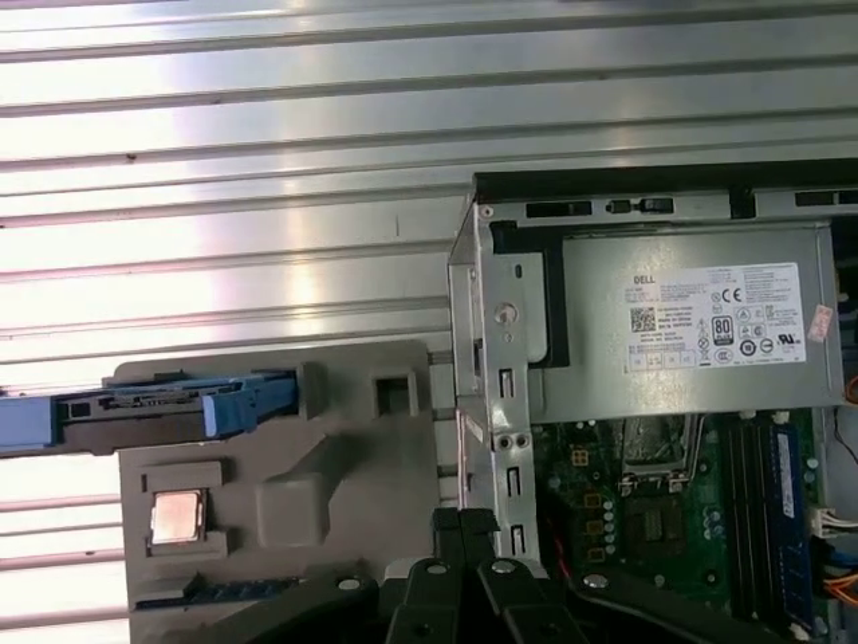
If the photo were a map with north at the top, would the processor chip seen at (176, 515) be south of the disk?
Yes
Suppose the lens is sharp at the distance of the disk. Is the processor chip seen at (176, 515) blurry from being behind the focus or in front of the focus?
Behind the focus
